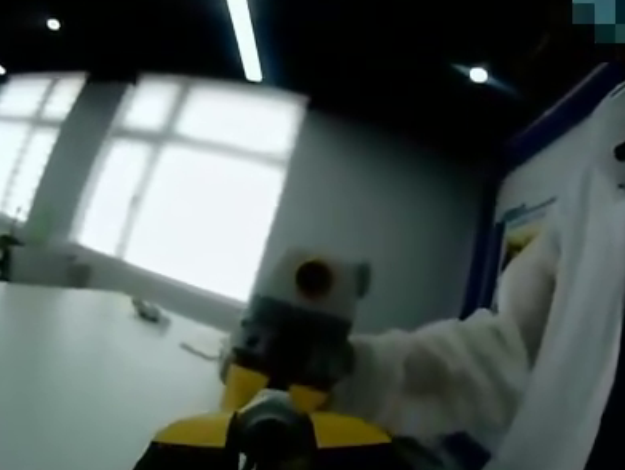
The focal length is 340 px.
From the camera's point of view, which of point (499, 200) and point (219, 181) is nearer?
point (499, 200)

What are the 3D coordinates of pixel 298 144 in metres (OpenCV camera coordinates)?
(-0.102, -0.706, 2.588)

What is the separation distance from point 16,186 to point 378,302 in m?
3.52

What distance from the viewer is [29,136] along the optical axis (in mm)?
2474

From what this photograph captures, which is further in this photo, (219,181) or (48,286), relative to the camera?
(219,181)

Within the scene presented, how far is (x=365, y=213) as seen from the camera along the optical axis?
99.03 inches

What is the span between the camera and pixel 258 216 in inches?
98.57

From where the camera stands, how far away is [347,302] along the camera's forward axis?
252mm

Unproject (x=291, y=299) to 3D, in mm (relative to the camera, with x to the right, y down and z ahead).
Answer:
(-15, 48, 247)

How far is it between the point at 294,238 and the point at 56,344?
1.89m

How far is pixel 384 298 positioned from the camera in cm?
240.4

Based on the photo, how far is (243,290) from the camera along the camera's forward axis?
2.40m

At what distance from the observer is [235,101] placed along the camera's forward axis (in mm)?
2658

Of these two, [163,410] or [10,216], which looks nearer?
[163,410]

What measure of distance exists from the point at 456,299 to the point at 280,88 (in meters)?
2.21

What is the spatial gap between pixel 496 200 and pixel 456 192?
0.38m

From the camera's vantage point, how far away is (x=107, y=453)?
36.2cm

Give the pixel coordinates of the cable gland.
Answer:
(272, 419)
